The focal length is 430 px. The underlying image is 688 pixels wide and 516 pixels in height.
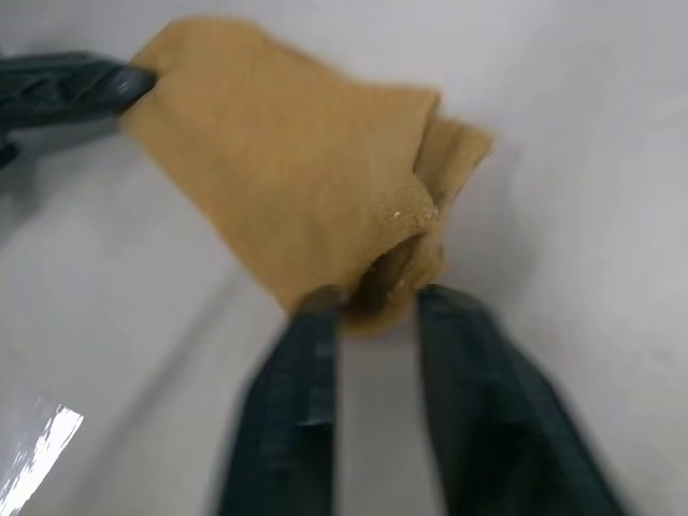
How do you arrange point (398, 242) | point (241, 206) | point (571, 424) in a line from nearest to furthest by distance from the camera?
point (571, 424) → point (398, 242) → point (241, 206)

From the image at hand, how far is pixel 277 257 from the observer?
126 millimetres

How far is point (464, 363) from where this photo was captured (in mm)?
68

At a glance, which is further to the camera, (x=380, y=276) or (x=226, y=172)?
(x=226, y=172)

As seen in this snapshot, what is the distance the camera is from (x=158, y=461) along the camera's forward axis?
0.397 ft

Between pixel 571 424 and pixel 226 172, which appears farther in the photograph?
pixel 226 172

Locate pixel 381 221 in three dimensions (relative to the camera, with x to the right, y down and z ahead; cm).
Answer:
(1.1, -0.9, 10.8)

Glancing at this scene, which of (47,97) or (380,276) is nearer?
(380,276)

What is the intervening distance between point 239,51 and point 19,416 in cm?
15.9

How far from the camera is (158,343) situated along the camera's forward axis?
140mm

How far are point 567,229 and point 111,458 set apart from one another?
15.2cm

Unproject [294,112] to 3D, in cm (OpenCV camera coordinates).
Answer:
(-1.6, -5.4, 15.6)

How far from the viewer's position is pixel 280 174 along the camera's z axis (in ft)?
0.468

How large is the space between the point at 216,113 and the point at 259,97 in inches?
0.73

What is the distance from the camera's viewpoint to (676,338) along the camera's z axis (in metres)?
0.106

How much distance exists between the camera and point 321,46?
0.196m

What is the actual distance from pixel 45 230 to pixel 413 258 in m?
0.160

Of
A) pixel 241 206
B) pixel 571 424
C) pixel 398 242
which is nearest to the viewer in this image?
pixel 571 424

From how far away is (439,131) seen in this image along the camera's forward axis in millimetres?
131

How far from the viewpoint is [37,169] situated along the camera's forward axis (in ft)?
0.650

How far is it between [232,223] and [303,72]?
0.070m

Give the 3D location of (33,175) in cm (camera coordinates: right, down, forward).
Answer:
(-14.3, -3.9, 19.6)

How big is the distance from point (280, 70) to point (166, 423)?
13.5 centimetres
